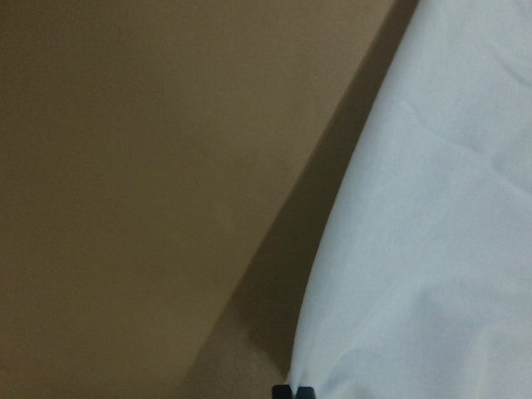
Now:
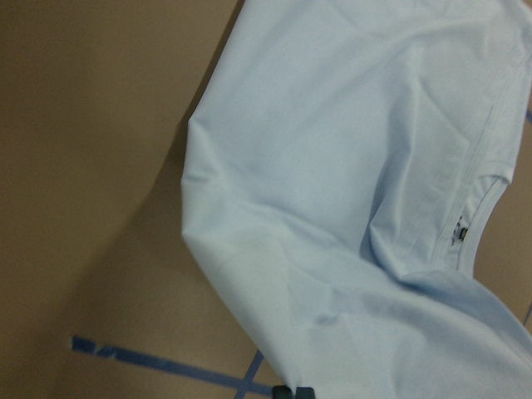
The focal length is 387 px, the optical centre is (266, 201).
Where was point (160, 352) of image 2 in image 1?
out of view
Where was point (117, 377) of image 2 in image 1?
out of view
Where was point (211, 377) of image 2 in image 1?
out of view
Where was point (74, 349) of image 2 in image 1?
out of view
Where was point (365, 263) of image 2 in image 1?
out of view
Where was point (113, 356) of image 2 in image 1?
out of view
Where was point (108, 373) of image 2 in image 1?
out of view
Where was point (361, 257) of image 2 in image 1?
out of view
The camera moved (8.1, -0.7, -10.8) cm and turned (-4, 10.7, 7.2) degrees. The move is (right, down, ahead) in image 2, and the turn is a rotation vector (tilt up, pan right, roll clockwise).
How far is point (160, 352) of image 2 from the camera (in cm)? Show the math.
Match in image 1: out of view, so can't triangulate
Depth ≈ 31.2 cm
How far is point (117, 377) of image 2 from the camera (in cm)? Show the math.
Match in image 1: out of view, so can't triangulate
Depth ≈ 30.0 cm
